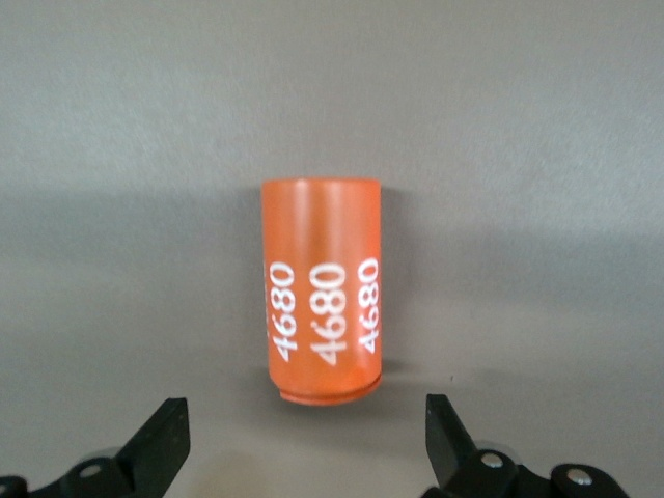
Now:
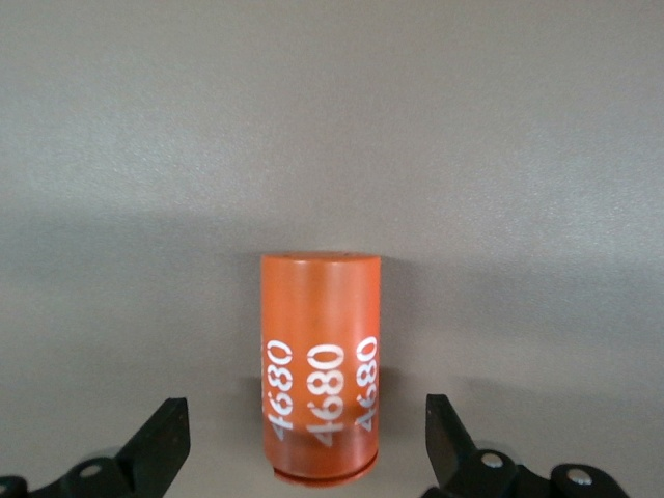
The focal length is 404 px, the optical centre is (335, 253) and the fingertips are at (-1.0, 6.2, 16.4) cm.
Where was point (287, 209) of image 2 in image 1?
[286, 142]
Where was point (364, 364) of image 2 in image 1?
[366, 285]
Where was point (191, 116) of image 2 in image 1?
[185, 48]
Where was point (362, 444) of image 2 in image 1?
[366, 363]
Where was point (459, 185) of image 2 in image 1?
[459, 112]
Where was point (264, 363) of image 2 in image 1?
[267, 289]
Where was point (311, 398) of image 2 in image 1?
[314, 317]
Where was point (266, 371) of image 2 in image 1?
[269, 296]
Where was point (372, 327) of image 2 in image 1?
[374, 249]
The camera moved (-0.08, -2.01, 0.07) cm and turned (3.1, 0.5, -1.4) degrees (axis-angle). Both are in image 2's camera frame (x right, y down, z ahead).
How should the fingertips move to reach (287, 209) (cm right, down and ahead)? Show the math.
Match in image 1: (286, 142)
Lens distortion: small
With the camera's turn undone = (286, 142) rotated by (-3.1, -0.5, 1.4) degrees = (286, 164)
Disparity in y = 164 - 209 = -45 px
Pixels from centre = 164 - 253 = -89 px
Depth = (focal length · move down - pixels from centre · move ahead) / disparity = (404 · (-2.01) - (-89) · 0.07) / (-45) = (-812.04 - (-6.23)) / (-45) = -805.81 / (-45) = 17.9 cm
Right of the camera = (x - centre x) · depth / focal length = (287 - 335) · 17.9 / 404 = -2.1 cm
Down from the camera = (y - centre y) · depth / focal length = (209 - 253) · 17.9 / 404 = -1.9 cm
From the fingertips = (right, down, depth) - fingertips = (-2.1, -1.9, 17.9) - (-1.0, 6.2, 16.4) = (-1.1, -8.1, 1.5) cm
Would the fingertips close on that exact spot? no
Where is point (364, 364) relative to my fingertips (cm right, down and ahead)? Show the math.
Match in image 1: (366, 285)
Lens distortion: small
With the camera's turn undone = (366, 285) rotated by (-3.1, -0.5, 1.4) degrees = (362, 308)
Disparity in y = 308 - 364 = -56 px
Pixels from centre = 308 - 253 = 55 px
Depth = (focal length · move down - pixels from centre · move ahead) / disparity = (404 · (-2.01) - 55 · 0.07) / (-56) = (-812.04 - 3.85) / (-56) = -815.89 / (-56) = 14.6 cm
Right of the camera = (x - centre x) · depth / focal length = (364 - 335) · 14.6 / 404 = 1.0 cm
Down from the camera = (y - centre y) · depth / focal length = (364 - 253) · 14.6 / 404 = 4.0 cm
From the fingertips = (right, down, depth) - fingertips = (1.0, 4.0, 14.6) - (-1.0, 6.2, 16.4) = (2.0, -2.2, -1.8) cm
Would the fingertips close on that exact spot? no
